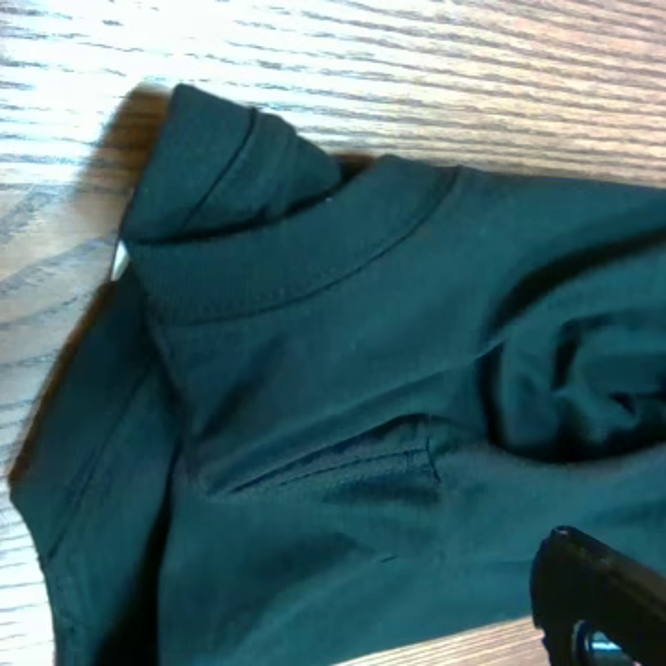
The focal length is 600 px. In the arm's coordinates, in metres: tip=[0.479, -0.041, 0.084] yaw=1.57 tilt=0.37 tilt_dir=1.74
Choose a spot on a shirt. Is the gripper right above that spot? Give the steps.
Shirt: pixel (437, 370)
Where the gripper would land: (141, 342)
Gap right in the picture: about 0.098 m
Gap up in the picture: about -0.022 m
Picture right, in the arm's axes = (cos(yaw), sin(yaw)) = (cos(1.57), sin(1.57)) = (0.001, 1.000)
Picture up, in the arm's axes = (-sin(yaw), cos(yaw)) = (-1.000, 0.001)
Move = gap right * picture right + gap up * picture up = 0.098 * (0.001, 1.000) + (-0.022) * (-1.000, 0.001) = (0.022, 0.098) m
Target = tip + move = (0.479, -0.041) + (0.022, 0.098) = (0.501, 0.057) m
Distance to move = sqrt(0.022^2 + 0.098^2) = 0.100 m
Lined up (within 0.02 m)? 0.100 >= 0.02, so no
